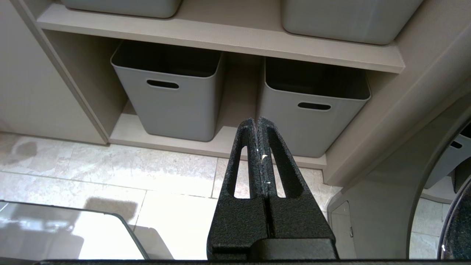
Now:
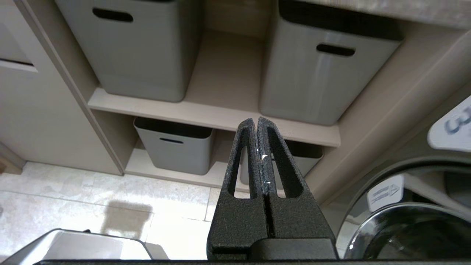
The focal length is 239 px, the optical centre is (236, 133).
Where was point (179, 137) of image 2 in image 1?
[172, 78]
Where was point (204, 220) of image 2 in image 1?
[211, 197]
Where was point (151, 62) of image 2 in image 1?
out of view
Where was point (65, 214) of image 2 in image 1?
[33, 192]
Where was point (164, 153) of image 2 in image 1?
[156, 109]
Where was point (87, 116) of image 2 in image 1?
[39, 42]
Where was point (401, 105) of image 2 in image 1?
out of view
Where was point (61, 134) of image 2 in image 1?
[15, 80]
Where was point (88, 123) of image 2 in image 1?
[44, 56]
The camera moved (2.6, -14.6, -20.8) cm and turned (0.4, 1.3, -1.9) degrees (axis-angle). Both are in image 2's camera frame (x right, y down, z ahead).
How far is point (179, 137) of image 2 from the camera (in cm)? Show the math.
In image 1: (172, 78)
Lens distortion: small
With the camera's turn undone = (172, 78) rotated by (-0.4, -1.3, 1.9) degrees = (168, 77)
Parallax in y = 77 - 137 = -60 px
Pixels from centre = 77 - 133 = -56 px
Depth = (focal length * move down - pixels from centre * move ahead) / parallax = (239 * (-14.6) - (-56) * (-20.8)) / (-60) = (-3489.4 - 1164.8) / (-60) = -4654.2 / (-60) = 77.6 cm
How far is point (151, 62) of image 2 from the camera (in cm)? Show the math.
In image 1: out of view, so can't triangulate
Depth by eye ~ 56.2 cm
